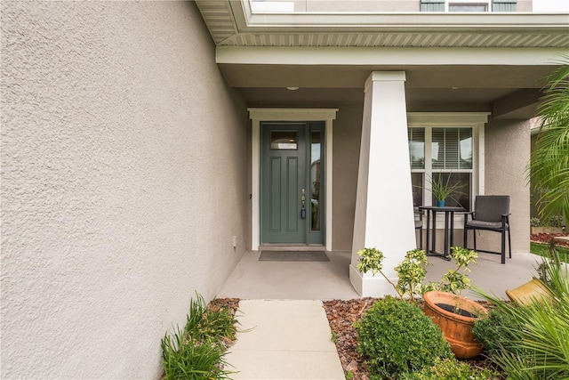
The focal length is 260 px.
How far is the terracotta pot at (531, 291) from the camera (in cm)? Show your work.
Endpoints: (511, 301), (546, 286)
Real span ~ 30.2 cm
Span in the image = sqrt((546 - 511)**2 + (301 - 286)**2) = 38 px
Distance from the camera = focal length * real span / span in the image = 260 * 30.2 / 38 = 206.6 cm
